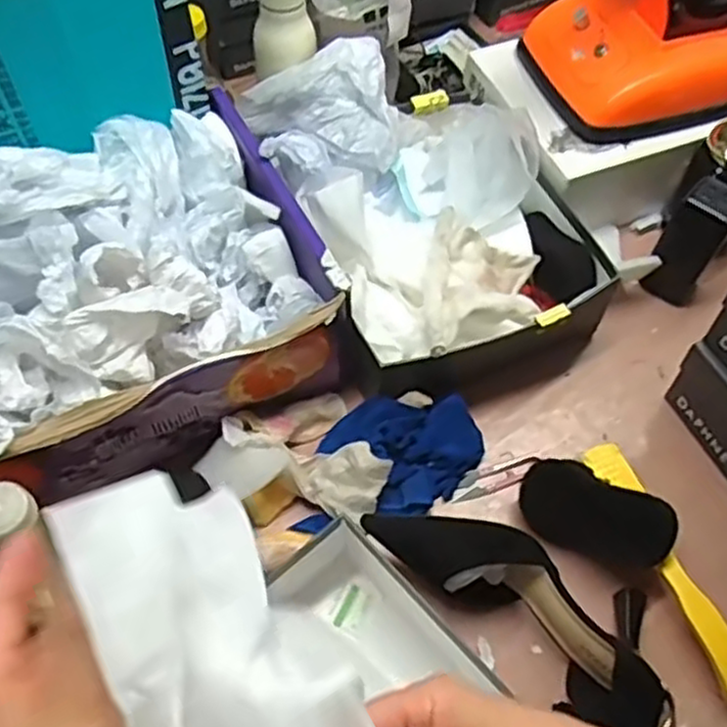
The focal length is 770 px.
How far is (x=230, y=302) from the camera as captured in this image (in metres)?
0.68

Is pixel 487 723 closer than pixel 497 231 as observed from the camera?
Yes

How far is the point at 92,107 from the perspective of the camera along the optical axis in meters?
0.70

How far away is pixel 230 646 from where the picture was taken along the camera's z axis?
13.57 inches

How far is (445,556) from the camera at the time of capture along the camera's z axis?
0.63 m

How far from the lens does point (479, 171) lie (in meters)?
0.80

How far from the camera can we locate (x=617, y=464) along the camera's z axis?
692 millimetres

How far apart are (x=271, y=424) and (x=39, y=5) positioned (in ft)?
1.29

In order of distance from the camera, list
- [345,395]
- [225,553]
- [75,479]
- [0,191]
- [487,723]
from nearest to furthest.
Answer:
[487,723] → [225,553] → [0,191] → [75,479] → [345,395]

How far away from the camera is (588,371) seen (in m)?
0.78

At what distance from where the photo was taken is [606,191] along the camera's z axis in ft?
3.04

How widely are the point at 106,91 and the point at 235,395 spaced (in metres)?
0.30

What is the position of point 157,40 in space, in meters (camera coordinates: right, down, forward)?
(-0.184, -0.289, 0.688)

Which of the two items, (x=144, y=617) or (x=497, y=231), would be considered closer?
(x=144, y=617)

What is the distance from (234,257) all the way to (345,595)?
1.035ft

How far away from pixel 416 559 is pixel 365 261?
0.27 metres

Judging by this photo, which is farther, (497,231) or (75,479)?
(497,231)

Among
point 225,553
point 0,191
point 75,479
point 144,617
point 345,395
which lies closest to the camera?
point 144,617

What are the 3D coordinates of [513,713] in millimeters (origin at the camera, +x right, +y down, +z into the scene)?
(68, 158, 345)

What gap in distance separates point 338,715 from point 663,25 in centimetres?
71.1

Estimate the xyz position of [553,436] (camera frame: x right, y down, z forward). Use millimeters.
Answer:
(185, 70, 741)

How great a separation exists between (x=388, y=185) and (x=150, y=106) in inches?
10.19

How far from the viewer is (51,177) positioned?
64.7 cm
